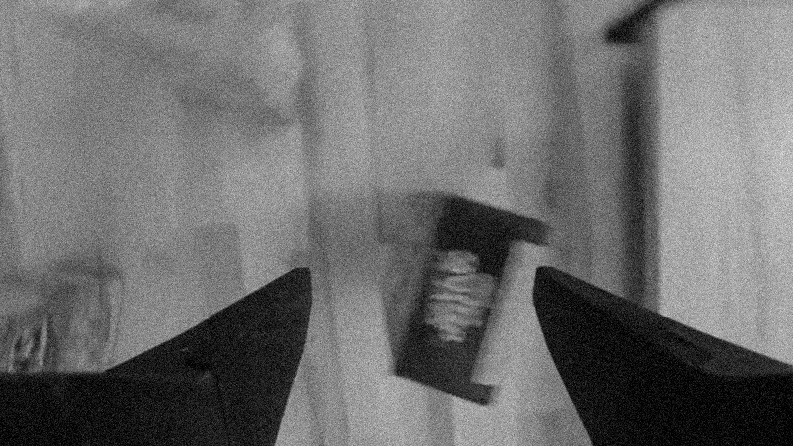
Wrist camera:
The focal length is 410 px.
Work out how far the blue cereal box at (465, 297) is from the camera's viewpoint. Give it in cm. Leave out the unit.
14.3
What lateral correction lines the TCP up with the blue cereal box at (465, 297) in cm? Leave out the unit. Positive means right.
+1.5
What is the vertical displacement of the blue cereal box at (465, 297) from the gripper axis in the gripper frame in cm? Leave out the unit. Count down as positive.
+2.0
